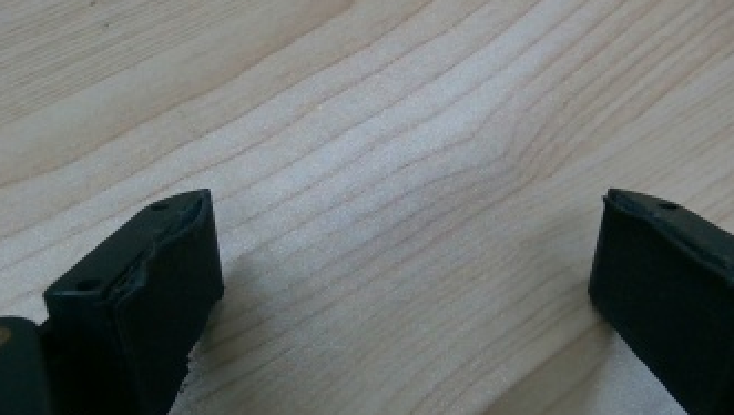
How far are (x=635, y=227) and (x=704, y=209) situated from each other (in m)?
0.048

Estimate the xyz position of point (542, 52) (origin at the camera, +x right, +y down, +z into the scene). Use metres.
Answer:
(0.047, -0.042, 0.130)

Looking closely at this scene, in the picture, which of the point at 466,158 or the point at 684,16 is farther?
the point at 684,16

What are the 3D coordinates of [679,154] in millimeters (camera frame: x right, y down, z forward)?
(76, -13, 116)

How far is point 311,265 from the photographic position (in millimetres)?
103

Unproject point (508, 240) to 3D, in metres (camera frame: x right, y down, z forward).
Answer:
(0.031, 0.007, 0.106)

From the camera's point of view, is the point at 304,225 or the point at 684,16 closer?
the point at 304,225

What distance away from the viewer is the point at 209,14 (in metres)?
0.135

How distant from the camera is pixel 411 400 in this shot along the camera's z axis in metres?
0.091

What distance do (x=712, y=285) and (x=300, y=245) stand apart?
7.4 centimetres

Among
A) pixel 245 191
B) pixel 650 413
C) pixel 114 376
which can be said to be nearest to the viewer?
pixel 114 376

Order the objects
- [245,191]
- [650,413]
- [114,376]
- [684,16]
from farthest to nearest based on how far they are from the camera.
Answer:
[684,16] → [245,191] → [650,413] → [114,376]

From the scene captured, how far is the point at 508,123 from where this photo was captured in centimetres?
12.0

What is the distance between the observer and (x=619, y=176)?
11.3cm

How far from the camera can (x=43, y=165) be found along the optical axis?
114 mm

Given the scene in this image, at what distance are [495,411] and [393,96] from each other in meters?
0.077

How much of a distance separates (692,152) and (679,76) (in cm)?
2.4

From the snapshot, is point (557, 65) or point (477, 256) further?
point (557, 65)

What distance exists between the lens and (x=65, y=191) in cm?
11.1

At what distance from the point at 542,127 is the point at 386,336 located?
65mm

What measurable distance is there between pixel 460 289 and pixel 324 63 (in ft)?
0.224

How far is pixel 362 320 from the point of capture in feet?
0.322

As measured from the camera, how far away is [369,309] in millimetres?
99
